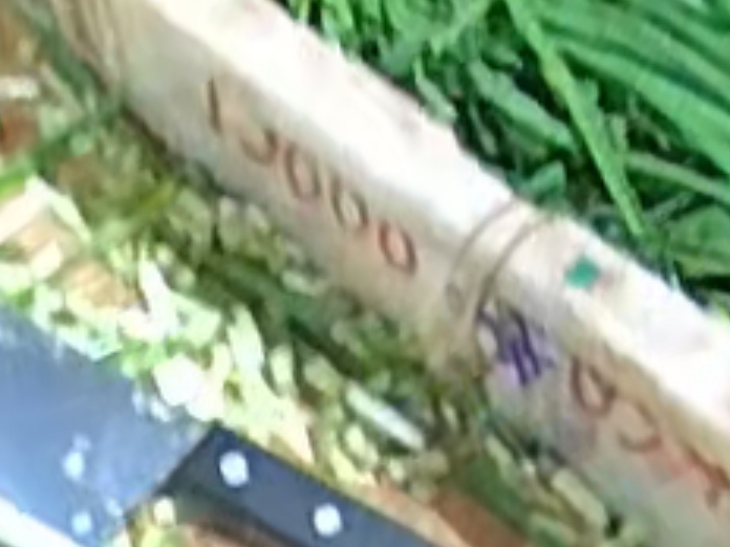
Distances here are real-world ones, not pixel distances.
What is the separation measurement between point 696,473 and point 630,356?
61 mm

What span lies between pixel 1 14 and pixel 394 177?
228 millimetres

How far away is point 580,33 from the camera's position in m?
0.632

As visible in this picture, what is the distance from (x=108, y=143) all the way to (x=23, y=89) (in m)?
0.041

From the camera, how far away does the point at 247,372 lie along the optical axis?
1.837ft

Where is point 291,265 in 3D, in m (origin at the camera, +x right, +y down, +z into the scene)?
(-0.024, -0.003, 0.585)

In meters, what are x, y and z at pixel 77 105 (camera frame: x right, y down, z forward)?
(-0.101, -0.059, 0.627)

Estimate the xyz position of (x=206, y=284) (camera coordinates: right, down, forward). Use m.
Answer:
(-0.051, 0.004, 0.578)

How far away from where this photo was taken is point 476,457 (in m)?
0.551

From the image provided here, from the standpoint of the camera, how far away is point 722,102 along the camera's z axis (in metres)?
0.626

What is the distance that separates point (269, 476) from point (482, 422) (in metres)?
0.078

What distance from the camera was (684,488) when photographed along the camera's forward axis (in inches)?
20.20

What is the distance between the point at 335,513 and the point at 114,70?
0.652 feet

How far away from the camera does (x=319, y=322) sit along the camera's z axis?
570 mm

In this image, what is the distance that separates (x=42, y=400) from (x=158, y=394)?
3.6 centimetres

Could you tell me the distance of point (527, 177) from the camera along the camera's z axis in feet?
2.011

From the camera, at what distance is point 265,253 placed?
1.928ft

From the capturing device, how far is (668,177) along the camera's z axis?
0.611m
